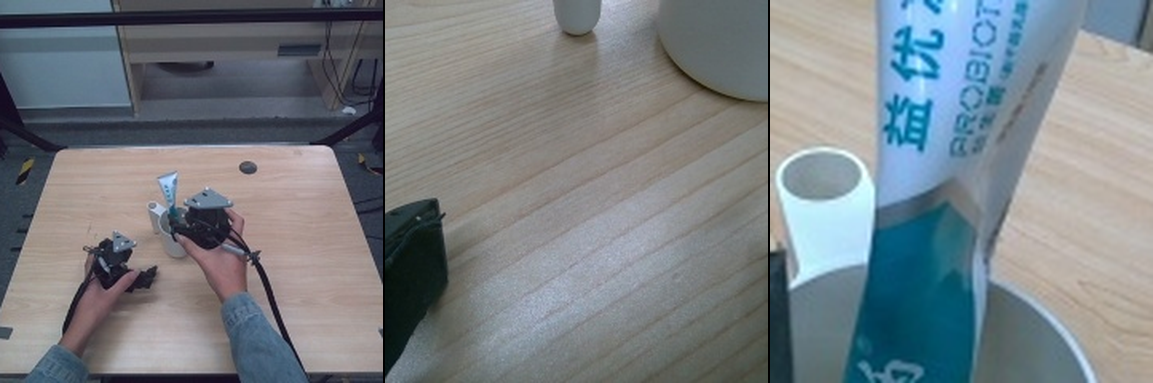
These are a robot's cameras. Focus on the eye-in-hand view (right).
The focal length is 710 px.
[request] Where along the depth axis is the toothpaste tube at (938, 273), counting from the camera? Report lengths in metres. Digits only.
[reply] 0.112
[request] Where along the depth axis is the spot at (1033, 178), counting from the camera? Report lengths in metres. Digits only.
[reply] 0.335
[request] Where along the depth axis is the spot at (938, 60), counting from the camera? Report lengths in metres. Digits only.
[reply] 0.090
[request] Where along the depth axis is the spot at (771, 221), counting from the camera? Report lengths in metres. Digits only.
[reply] 0.303
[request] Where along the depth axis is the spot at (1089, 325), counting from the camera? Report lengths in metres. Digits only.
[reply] 0.270
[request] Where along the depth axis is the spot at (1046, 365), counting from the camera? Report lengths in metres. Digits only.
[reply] 0.147
